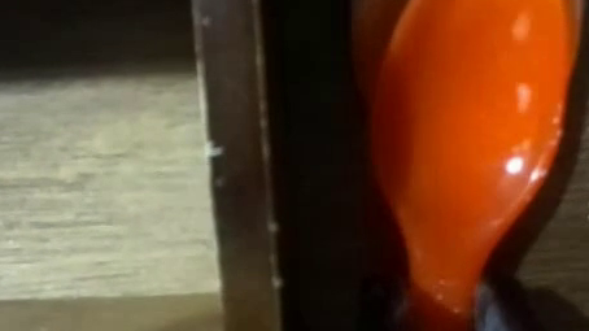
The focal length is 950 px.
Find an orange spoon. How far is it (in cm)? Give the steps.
Location: (484, 39)
Opposite edges: (369, 135), (542, 183)
Size in pixels = sqrt((542 - 369)^2 + (183 - 135)^2) = 180 px
Physical size: about 3.0 cm
Depth = focal length * physical size / size in pixels = 950 * 3.0 / 180 = 15.8 cm
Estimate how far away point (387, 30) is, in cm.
15.9
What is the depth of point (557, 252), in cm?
18.2
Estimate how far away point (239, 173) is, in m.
0.137
